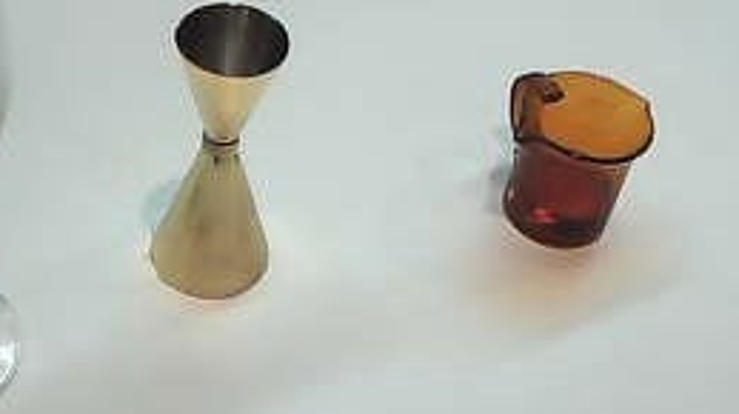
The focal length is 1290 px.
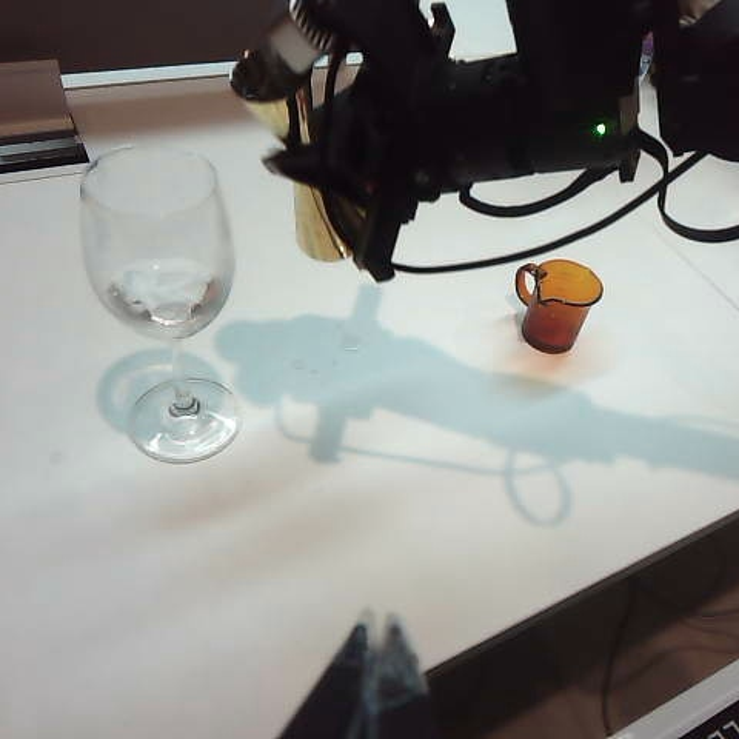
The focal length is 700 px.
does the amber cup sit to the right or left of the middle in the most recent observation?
Right.
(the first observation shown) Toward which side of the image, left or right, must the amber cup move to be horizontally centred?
Left.
